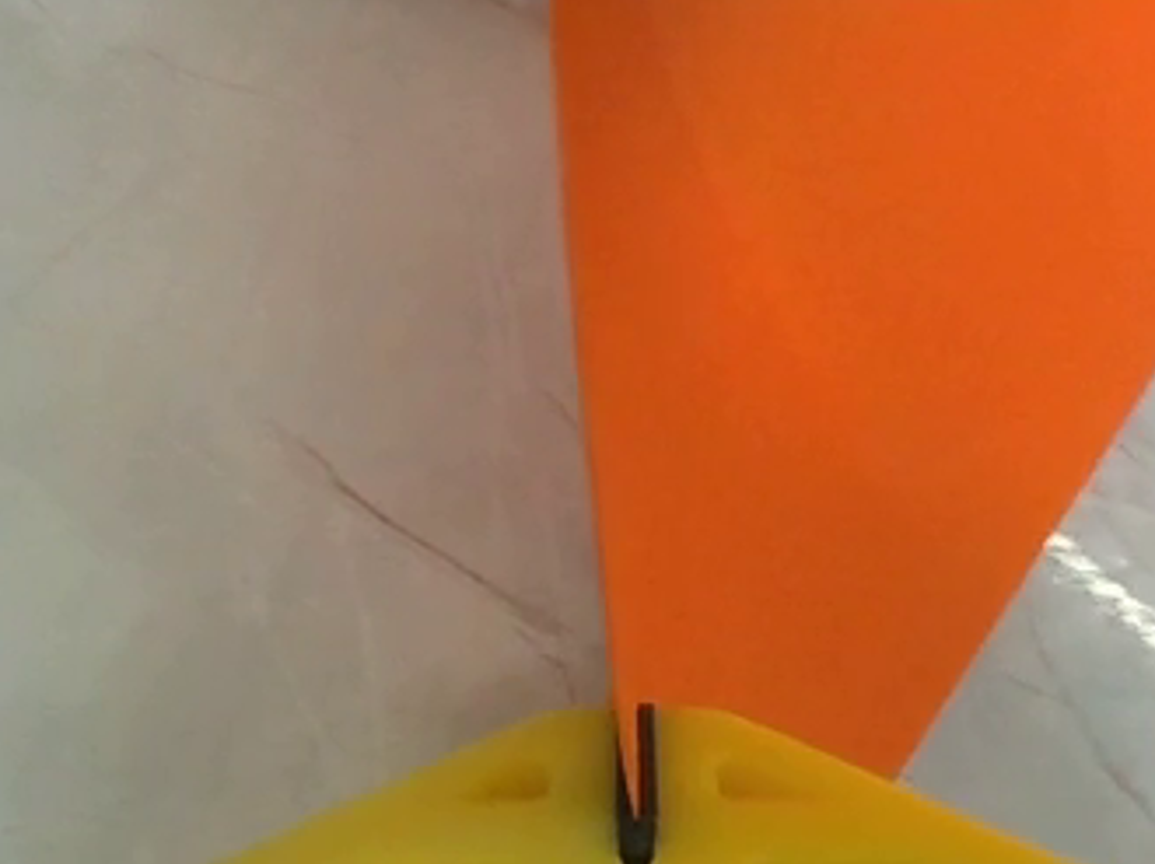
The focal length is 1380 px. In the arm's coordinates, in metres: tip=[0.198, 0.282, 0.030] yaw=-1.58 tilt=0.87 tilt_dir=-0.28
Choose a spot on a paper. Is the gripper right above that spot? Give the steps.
Paper: pixel (880, 334)
Going straight down, the gripper lands at: (559, 788)
Offset right in the picture ≈ 0.030 m
Offset up in the picture ≈ 0.040 m
Picture right, in the arm's axes = (cos(yaw), sin(yaw)) = (cos(-1.58), sin(-1.58)) = (-0.009, -1.000)
Picture up, in the arm's axes = (-sin(yaw), cos(yaw)) = (1.000, -0.009)
Move = offset right × picture right + offset up × picture up = 0.030 × (-0.009, -1.000) + 0.040 × (1.000, -0.009) = (0.040, -0.030) m
Target = tip + move = (0.198, 0.282) + (0.040, -0.030) = (0.238, 0.252) m
Distance to move = √(0.040² + (-0.030)²) = 0.050 m
Lined up (within 0.02 m)? 0.050 ≥ 0.02, so no
